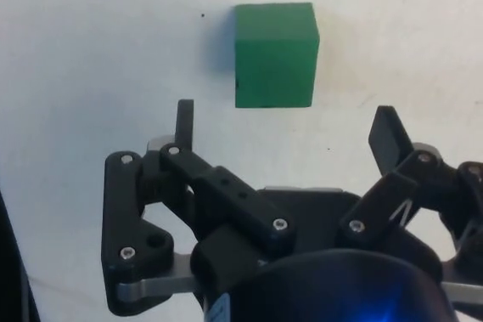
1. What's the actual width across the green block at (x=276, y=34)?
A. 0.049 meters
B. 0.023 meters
A. 0.049 meters
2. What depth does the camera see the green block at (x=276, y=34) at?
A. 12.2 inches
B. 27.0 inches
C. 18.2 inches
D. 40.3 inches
A. 12.2 inches
